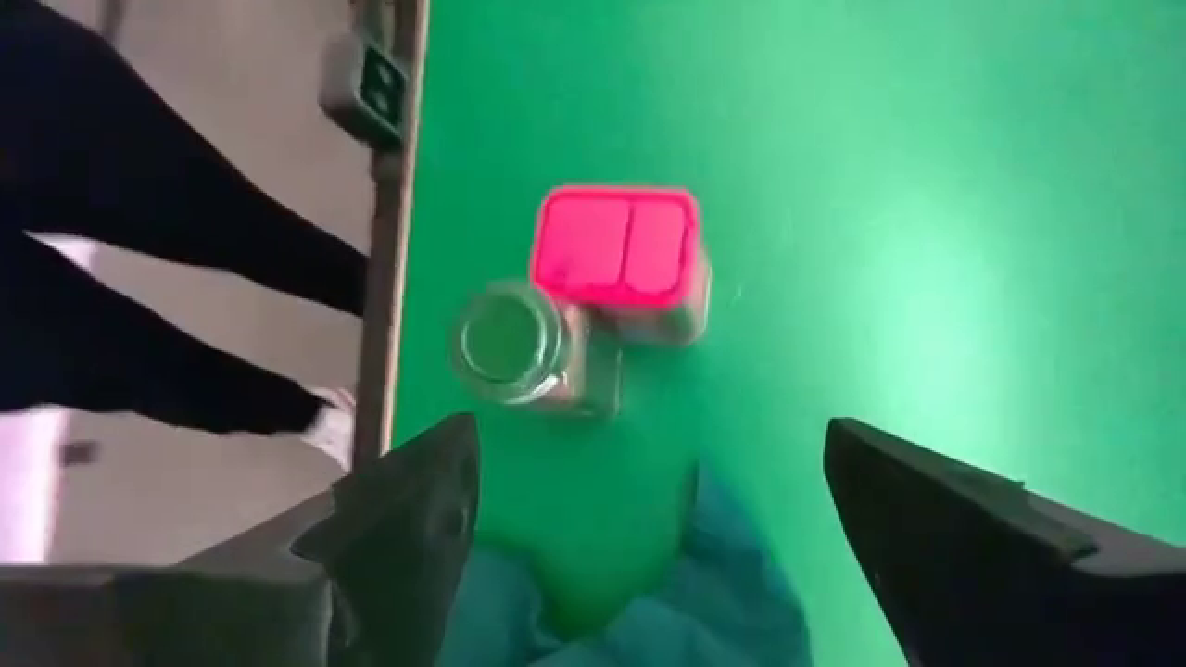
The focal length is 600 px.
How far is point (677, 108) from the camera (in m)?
0.34
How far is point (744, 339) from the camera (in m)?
0.30
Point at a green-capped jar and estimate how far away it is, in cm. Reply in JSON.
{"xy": [538, 358], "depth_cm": 21.4}
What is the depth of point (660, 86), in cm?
34.4
